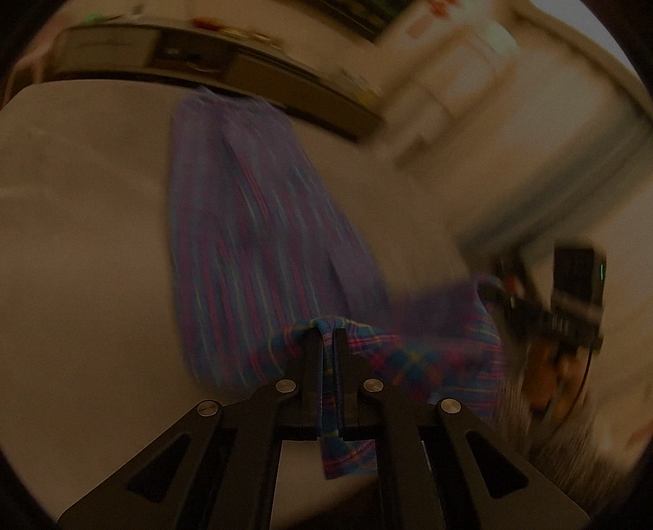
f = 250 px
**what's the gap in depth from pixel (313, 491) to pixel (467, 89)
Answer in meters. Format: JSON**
{"answer_m": 1.106}

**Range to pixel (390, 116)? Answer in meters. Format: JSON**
{"answer_m": 1.620}

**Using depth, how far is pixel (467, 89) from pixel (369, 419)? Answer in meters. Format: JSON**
{"answer_m": 2.103}

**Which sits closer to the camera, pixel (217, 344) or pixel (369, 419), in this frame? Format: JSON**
{"answer": "pixel (369, 419)"}

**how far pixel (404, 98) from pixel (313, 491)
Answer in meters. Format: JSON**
{"answer_m": 2.100}

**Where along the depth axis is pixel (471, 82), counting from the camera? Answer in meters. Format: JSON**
{"answer_m": 1.198}

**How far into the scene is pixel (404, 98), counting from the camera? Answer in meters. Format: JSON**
{"answer_m": 1.502}

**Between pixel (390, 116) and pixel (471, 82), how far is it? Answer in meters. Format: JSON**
{"answer_m": 0.725}

